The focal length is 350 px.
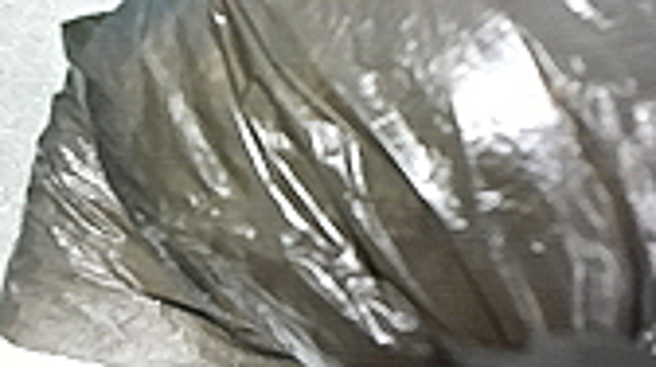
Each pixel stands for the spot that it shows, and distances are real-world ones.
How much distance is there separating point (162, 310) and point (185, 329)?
0.014m

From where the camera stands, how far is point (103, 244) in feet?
0.547

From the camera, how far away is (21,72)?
2.082ft

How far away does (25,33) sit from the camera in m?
0.641

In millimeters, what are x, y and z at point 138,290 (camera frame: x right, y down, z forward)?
(-89, 51, 166)

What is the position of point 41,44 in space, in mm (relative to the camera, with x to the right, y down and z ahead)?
(-524, -253, 646)

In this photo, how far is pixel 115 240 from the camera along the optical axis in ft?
0.546

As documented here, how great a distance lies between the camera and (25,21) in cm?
64.2

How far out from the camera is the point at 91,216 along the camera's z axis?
0.547ft

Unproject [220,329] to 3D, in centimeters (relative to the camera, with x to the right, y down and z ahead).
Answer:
(-4.9, 6.8, 16.3)

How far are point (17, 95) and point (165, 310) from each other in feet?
2.292

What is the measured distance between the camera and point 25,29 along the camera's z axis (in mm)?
641

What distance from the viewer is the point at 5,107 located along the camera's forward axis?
62.3 cm

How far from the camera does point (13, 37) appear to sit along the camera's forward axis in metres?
0.635
